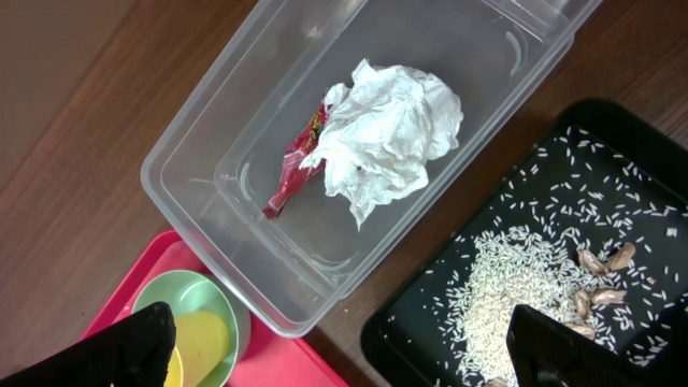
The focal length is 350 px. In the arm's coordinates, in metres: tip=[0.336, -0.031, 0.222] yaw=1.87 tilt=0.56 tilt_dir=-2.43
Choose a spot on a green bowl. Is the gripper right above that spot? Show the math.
Green bowl: at (183, 288)
Going straight down, the gripper lands at: (404, 250)
Error right in the picture ≈ -0.213 m
Error up in the picture ≈ -0.040 m
Picture right, in the arm's axes = (cos(yaw), sin(yaw)) = (cos(1.87), sin(1.87)) = (-0.295, 0.956)
Picture up, in the arm's axes = (-sin(yaw), cos(yaw)) = (-0.956, -0.295)
Move = error right * picture right + error up * picture up = -0.213 * (-0.295, 0.956) + (-0.040) * (-0.956, -0.295) = (0.101, -0.192) m
Target = tip + move = (0.336, -0.031) + (0.101, -0.192) = (0.437, -0.223) m
Distance to move = sqrt(0.101^2 + (-0.192)^2) = 0.217 m
Lined up (within 0.02 m)? 0.217 >= 0.02, so no
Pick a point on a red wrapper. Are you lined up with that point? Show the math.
Red wrapper: at (295, 177)
Going straight down, the gripper lands at: (404, 250)
Error right in the picture ≈ -0.100 m
Error up in the picture ≈ 0.067 m
Picture right, in the arm's axes = (cos(yaw), sin(yaw)) = (cos(1.87), sin(1.87)) = (-0.295, 0.956)
Picture up, in the arm's axes = (-sin(yaw), cos(yaw)) = (-0.956, -0.295)
Move = error right * picture right + error up * picture up = -0.100 * (-0.295, 0.956) + 0.067 * (-0.956, -0.295) = (-0.035, -0.115) m
Target = tip + move = (0.336, -0.031) + (-0.035, -0.115) = (0.301, -0.146) m
Distance to move = sqrt((-0.035)^2 + (-0.115)^2) = 0.120 m
Lined up (within 0.02 m)? 0.120 >= 0.02, so no
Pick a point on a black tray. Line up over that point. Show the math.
Black tray: at (406, 353)
Going straight down, the gripper lands at: (404, 250)
Error right in the picture ≈ 0.001 m
Error up in the picture ≈ -0.090 m
Picture right, in the arm's axes = (cos(yaw), sin(yaw)) = (cos(1.87), sin(1.87)) = (-0.295, 0.956)
Picture up, in the arm's axes = (-sin(yaw), cos(yaw)) = (-0.956, -0.295)
Move = error right * picture right + error up * picture up = 0.001 * (-0.295, 0.956) + (-0.090) * (-0.956, -0.295) = (0.086, 0.028) m
Target = tip + move = (0.336, -0.031) + (0.086, 0.028) = (0.422, -0.003) m
Distance to move = sqrt(0.086^2 + 0.028^2) = 0.090 m
Lined up already (within 0.02 m)? 0.090 >= 0.02, so no
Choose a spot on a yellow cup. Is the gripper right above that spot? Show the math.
Yellow cup: at (201, 347)
Going straight down, the gripper lands at: (404, 250)
Error right in the picture ≈ -0.168 m
Error up in the picture ≈ -0.082 m
Picture right, in the arm's axes = (cos(yaw), sin(yaw)) = (cos(1.87), sin(1.87)) = (-0.295, 0.956)
Picture up, in the arm's axes = (-sin(yaw), cos(yaw)) = (-0.956, -0.295)
Move = error right * picture right + error up * picture up = -0.168 * (-0.295, 0.956) + (-0.082) * (-0.956, -0.295) = (0.128, -0.136) m
Target = tip + move = (0.336, -0.031) + (0.128, -0.136) = (0.464, -0.167) m
Distance to move = sqrt(0.128^2 + (-0.136)^2) = 0.187 m
Lined up (within 0.02 m)? 0.187 >= 0.02, so no
